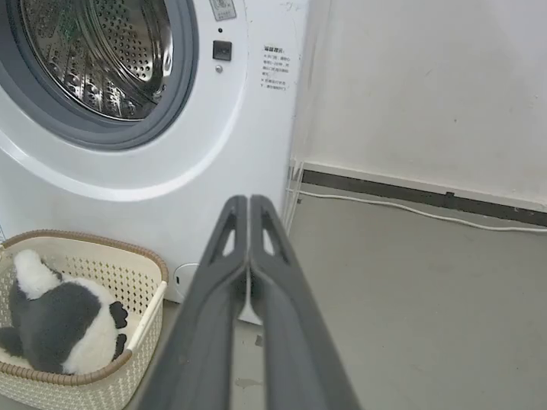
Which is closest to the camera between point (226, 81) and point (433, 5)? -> Point (226, 81).
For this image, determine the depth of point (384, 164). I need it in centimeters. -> 102.9 cm.
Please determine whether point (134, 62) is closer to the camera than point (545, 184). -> Yes.
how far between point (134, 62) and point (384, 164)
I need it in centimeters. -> 68.4 cm.
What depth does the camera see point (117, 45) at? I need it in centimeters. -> 75.7 cm.
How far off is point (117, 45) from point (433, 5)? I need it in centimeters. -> 68.5 cm.
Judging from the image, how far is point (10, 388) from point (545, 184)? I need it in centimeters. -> 118.4 cm.
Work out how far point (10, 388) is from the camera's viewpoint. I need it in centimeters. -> 47.5 cm.
